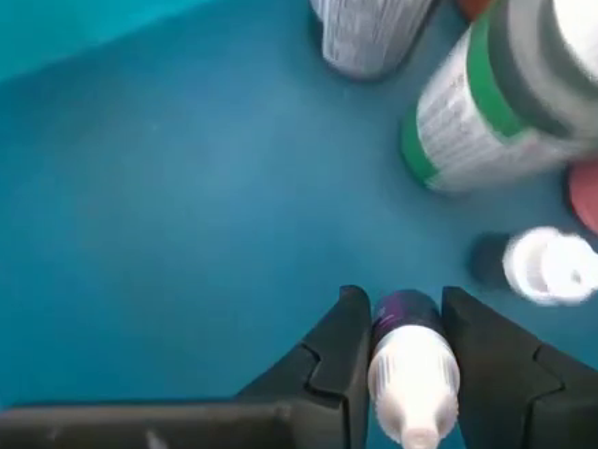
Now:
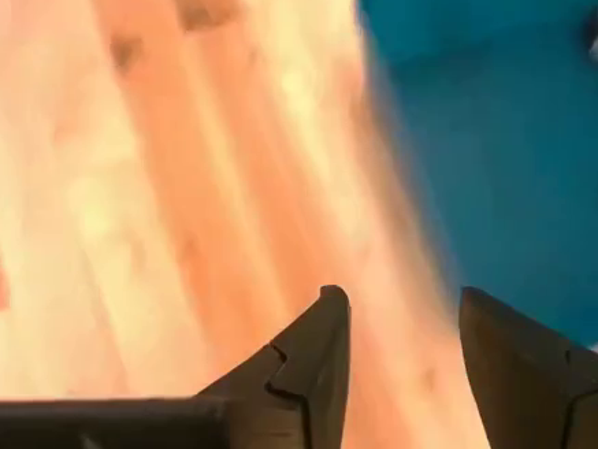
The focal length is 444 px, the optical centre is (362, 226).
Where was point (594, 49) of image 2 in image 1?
[327, 57]
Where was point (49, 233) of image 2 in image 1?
out of view
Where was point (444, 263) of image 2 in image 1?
out of view
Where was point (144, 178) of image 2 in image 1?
out of view
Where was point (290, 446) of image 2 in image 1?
on the gripper
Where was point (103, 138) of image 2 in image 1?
out of view
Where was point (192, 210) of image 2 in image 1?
out of view
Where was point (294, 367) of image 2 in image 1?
on the gripper
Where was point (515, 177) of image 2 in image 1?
[193, 326]
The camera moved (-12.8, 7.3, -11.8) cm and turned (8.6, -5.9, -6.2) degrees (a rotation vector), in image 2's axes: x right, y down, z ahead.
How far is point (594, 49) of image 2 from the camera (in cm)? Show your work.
Same point in image 1: (327, 57)
Lens distortion: small
Corrected for the turn = (327, 57) rotated by (-8.6, 5.9, 6.2) degrees = (387, 130)
Shift in x = 387 - 594 = -207 px
Pixels from centre = 387 - 362 = 25 px
Depth = (focal length * move right - pixels from centre * move ahead) / shift = (444 * (-12.8) - 25 * (-11.8)) / (-207) = (-5683.2 - (-295)) / (-207) = -5388.2 / (-207) = 26.0 cm
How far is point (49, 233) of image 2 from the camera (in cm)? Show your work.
Same point in image 1: out of view, so can't triangulate
Depth: about 23.6 cm
